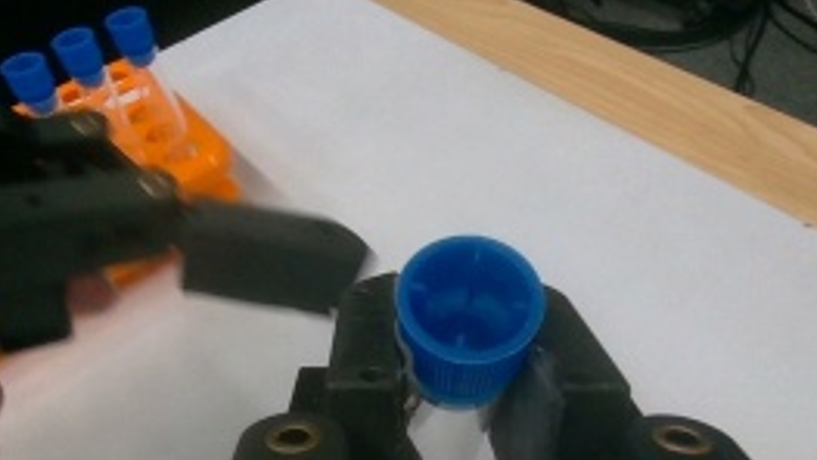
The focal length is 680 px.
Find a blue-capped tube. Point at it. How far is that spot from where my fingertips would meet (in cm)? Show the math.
Where the fingertips would meet: pixel (434, 337), depth ≈ 11.2 cm
Blue-capped tube: pixel (132, 48), depth ≈ 27.7 cm
Forward = object depth - fingertip depth = 27.7 - 11.2 = 16.5 cm
Right of the fingertips ≈ -11.2 cm
Down from the fingertips ≈ -10.9 cm
Distance = √(forward² + right² + down²) = √(16.5² + (-11.2)² + (-10.9)²) = 22.7 cm
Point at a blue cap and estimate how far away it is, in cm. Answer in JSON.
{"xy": [26, 73], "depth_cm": 25.8}
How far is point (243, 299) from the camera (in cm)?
15.4
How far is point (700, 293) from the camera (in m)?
0.30
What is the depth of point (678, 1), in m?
1.44
